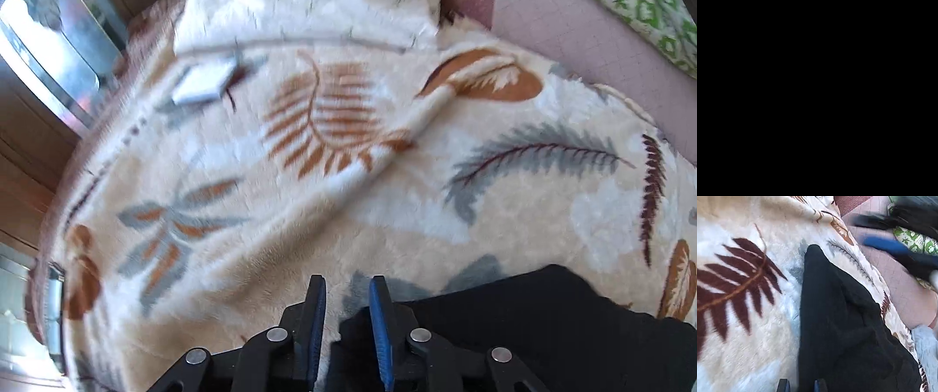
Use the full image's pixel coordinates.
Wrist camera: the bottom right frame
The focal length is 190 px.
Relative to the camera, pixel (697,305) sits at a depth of 11.9 cm.
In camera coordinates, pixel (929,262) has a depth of 13.8 cm.
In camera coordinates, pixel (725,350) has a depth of 12.5 cm.
